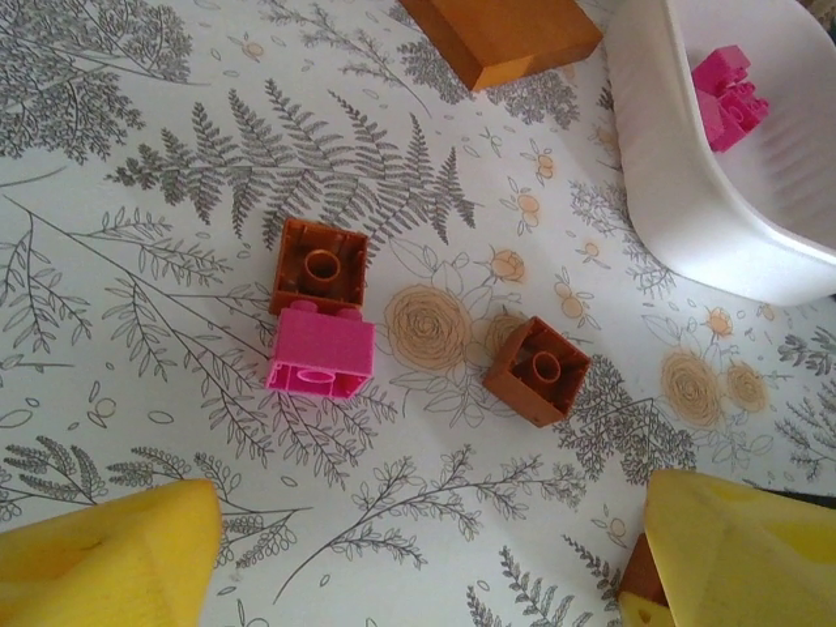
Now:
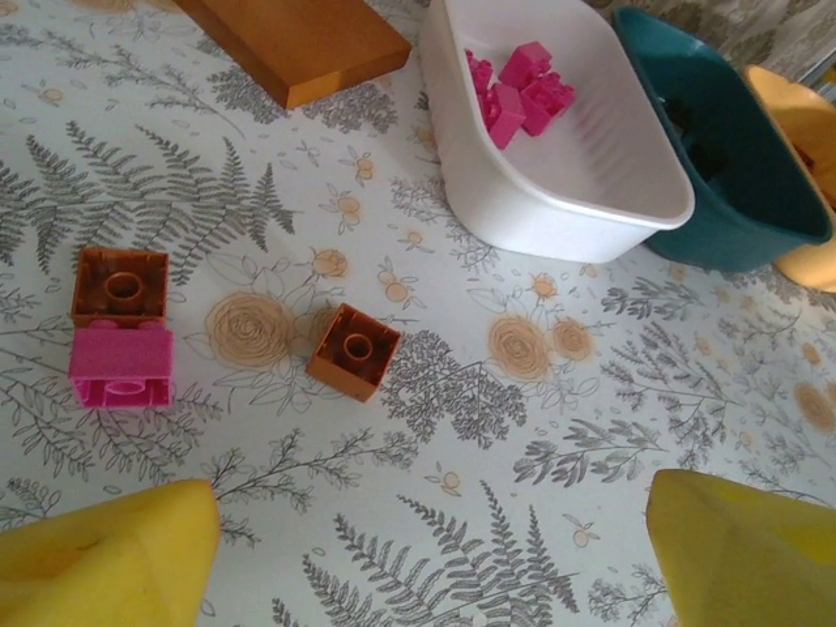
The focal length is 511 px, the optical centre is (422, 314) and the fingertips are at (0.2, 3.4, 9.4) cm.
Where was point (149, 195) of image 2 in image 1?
[337, 166]
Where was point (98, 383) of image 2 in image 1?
[295, 369]
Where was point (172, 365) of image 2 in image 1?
[371, 362]
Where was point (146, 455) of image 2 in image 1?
[322, 449]
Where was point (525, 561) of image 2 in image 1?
out of view
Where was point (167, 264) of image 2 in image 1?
[365, 248]
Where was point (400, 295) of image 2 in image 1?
[575, 312]
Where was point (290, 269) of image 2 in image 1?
[469, 267]
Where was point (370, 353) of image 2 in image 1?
[558, 376]
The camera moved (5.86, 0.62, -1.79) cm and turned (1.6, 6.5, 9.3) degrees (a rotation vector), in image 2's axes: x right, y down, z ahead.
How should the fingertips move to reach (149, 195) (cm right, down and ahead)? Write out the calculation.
In image 1: (337, 166)
Lens distortion: small
Corrected for the turn = (337, 166) rotated by (-1.6, -6.5, -9.3) degrees = (255, 198)
Disparity in x = 255 − 149 = 106 px
Pixels from centre = 255 − 422 = -167 px
Depth = (focal length × move right − pixels from centre × move ahead) / disparity = (511 × 5.86 − (-167) × (-1.79)) / 106 = (2994.46 − 298.93) / 106 = 2695.53 / 106 = 25.4 cm
Right of the camera ≈ -13.7 cm
Down from the camera ≈ -6.0 cm
From the fingertips = (right, down, depth) − fingertips = (-13.7, -6.0, 25.4) − (0.2, 3.4, 9.4) = (-13.9, -9.4, 16.0) cm
Between the fingers? no
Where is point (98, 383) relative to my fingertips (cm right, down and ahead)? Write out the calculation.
In image 1: (295, 369)
Lens distortion: small
Corrected for the turn = (295, 369) rotated by (-1.6, -6.5, -9.3) degrees = (243, 411)
Disparity in x = 243 − 98 = 145 px
Pixels from centre = 243 − 422 = -179 px
Depth = (focal length × move right − pixels from centre × move ahead) / disparity = (511 × 5.86 − (-179) × (-1.79)) / 145 = (2994.46 − 320.41) / 145 = 2674.05 / 145 = 18.4 cm
Right of the camera = (x − centre x) × depth / focal length = (98 − 422) × 18.4 / 511 = -11.7 cm
Down from the camera = (y − centre y) × depth / focal length = (383 − 314) × 18.4 / 511 = 2.5 cm
From the fingertips = (right, down, depth) − fingertips = (-11.7, 2.5, 18.4) − (0.2, 3.4, 9.4) = (-11.9, -0.9, 9.0) cm
Between the fingers? no
